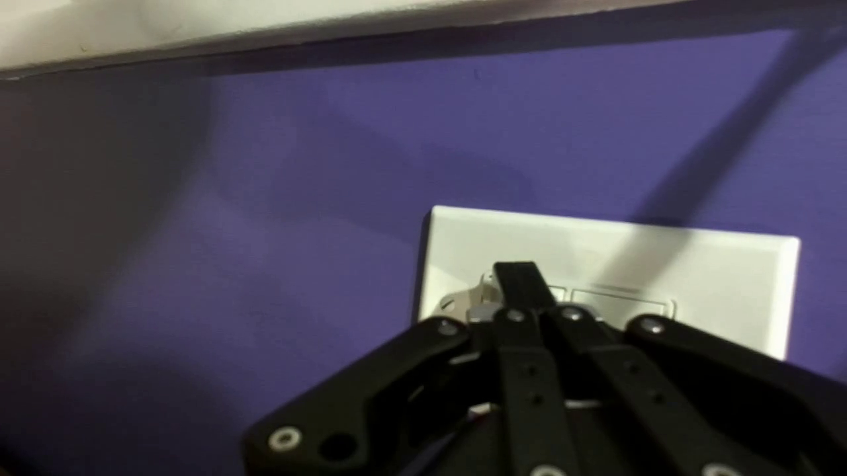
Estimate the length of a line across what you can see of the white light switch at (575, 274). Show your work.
True size ≈ 12.6 cm
Edge pixels: (421, 258), (792, 298)
Size in the image = sqrt((792 - 421)^2 + (298 - 258)^2) = 373 px
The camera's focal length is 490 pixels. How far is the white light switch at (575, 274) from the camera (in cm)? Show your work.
Distance from the camera = focal length * true size / size in the image = 490 * 12.6 / 373 = 16.6 cm
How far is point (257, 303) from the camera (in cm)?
25.5
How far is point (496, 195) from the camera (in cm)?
19.1
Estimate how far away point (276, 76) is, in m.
0.25
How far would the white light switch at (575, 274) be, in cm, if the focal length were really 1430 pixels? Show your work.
Distance from the camera = focal length * true size / size in the image = 1430 * 12.6 / 373 = 48.3 cm
